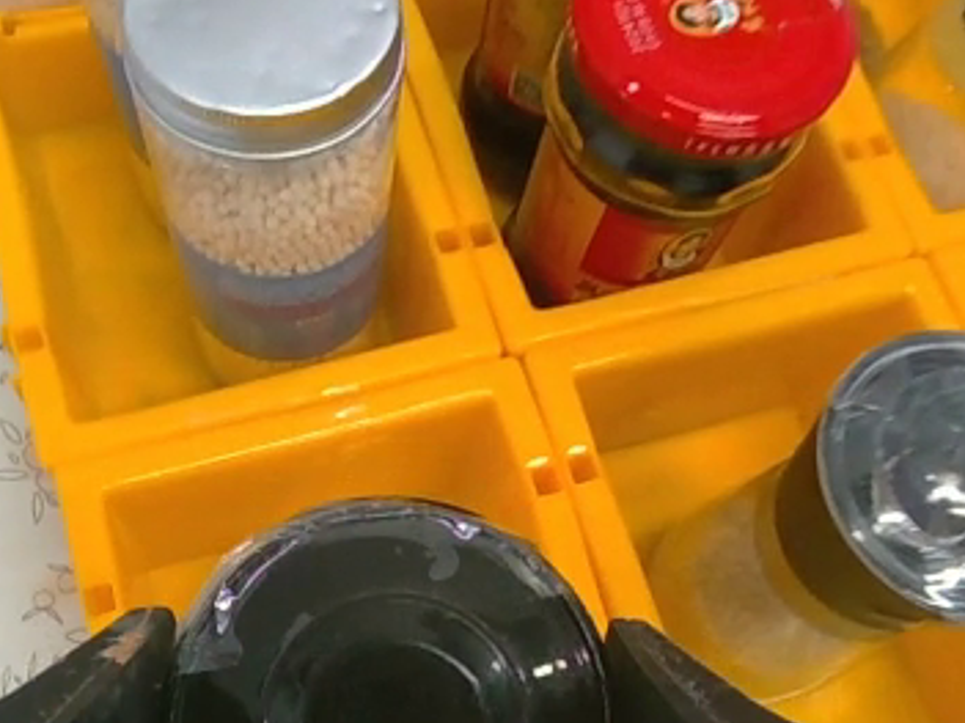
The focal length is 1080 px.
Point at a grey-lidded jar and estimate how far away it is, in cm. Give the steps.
Position in the image: (259, 4)
Edges: (147, 136), (394, 136)
Span in pixels = 394 − 147 = 247 px
Actual span ≈ 5.3 cm
Depth = focal length × actual span / span in pixels = 1080 × 5.3 / 247 = 23.2 cm
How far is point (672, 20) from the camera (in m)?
0.238
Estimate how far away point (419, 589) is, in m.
0.129
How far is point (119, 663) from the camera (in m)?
0.121
